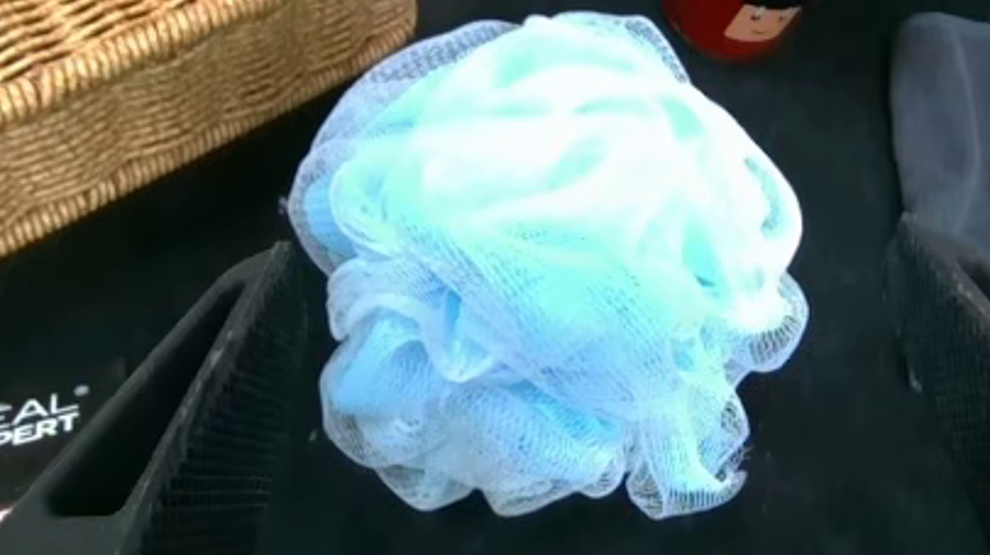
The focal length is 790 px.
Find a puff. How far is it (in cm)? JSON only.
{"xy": [546, 267], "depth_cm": 17.6}
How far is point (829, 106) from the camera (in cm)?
33.9
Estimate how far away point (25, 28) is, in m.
0.26
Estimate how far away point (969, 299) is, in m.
0.10
